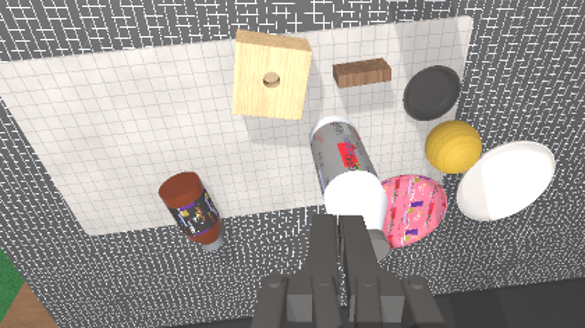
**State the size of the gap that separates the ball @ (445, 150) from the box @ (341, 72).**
96 mm

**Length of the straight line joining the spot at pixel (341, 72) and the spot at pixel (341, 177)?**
115 mm

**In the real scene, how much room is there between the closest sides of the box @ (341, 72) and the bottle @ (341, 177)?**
50 mm

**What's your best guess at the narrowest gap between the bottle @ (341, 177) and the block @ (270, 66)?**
36 mm

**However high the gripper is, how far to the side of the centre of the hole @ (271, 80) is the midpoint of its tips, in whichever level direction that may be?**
40 mm

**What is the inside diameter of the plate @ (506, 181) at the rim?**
142 mm

